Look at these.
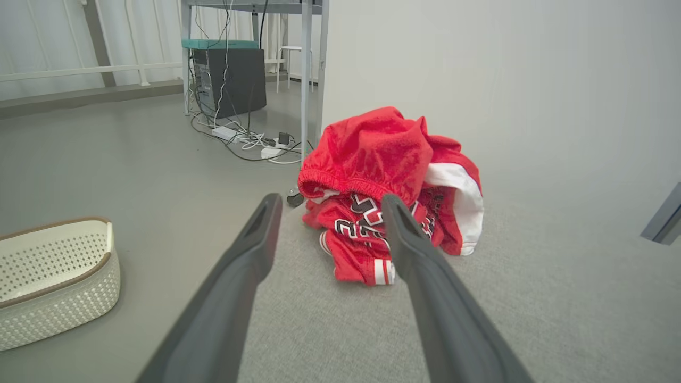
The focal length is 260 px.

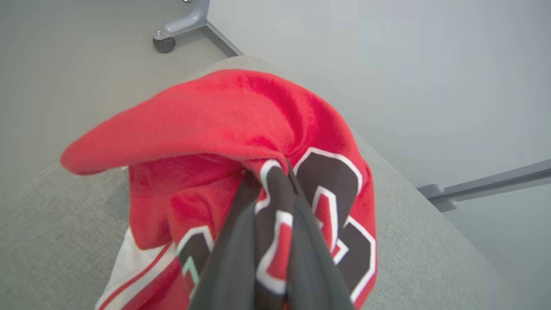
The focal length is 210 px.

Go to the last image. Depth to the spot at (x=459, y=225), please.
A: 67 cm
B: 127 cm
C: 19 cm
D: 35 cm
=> A
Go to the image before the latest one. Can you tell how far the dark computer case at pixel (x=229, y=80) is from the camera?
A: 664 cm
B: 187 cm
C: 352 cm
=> B
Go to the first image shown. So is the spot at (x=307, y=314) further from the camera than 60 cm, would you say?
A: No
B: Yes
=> A
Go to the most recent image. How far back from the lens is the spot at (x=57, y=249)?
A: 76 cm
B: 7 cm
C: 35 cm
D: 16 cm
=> D
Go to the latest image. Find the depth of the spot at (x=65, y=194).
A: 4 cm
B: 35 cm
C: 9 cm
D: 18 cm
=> D
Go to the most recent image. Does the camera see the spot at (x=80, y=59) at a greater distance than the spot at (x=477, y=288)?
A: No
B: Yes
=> B
